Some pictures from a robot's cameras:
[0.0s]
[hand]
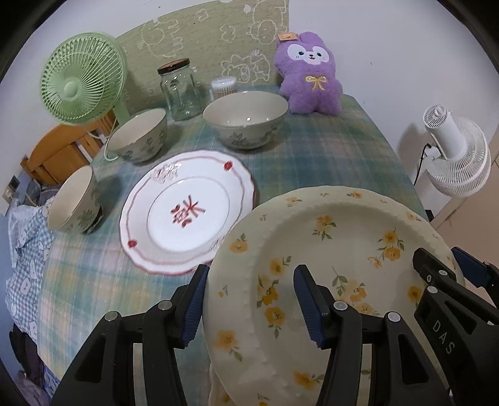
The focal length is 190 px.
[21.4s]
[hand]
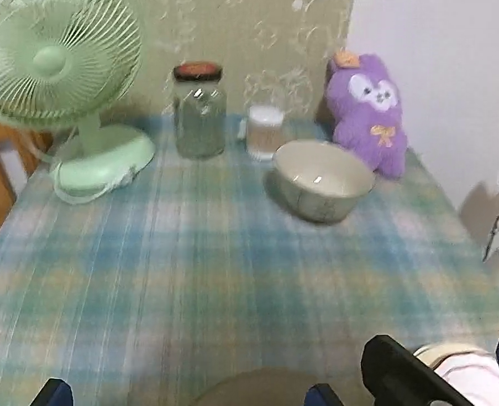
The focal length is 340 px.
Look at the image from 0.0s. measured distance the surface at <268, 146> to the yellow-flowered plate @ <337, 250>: 21.5 cm.
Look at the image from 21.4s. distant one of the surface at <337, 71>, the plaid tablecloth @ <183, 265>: The surface at <337, 71>.
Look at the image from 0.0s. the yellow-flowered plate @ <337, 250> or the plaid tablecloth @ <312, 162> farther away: The plaid tablecloth.
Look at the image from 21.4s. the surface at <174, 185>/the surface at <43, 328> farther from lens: The surface at <174, 185>.
